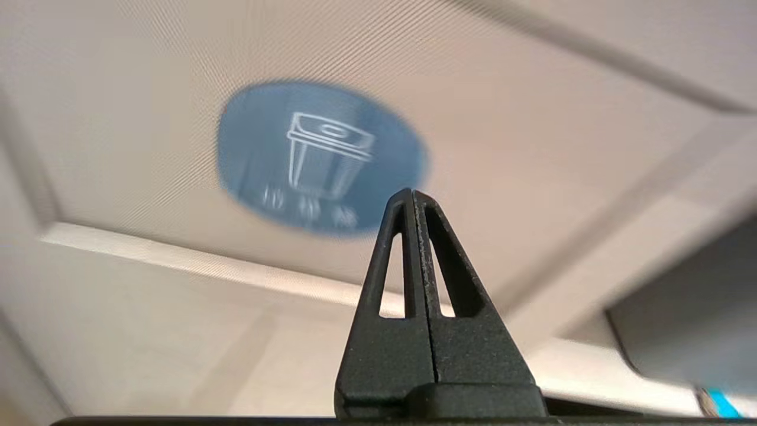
| the blue oval bin sticker measured width (cm) | 9.5 |
| the blue oval bin sticker z-depth (cm) | 17.7 |
